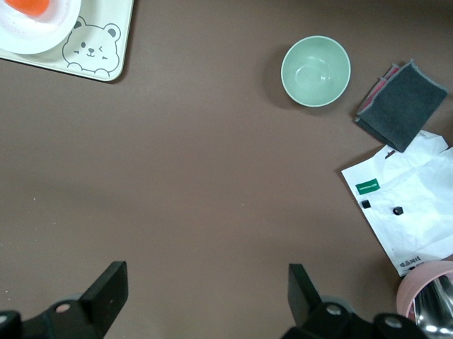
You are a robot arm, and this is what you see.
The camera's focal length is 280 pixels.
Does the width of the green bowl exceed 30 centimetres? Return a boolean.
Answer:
false
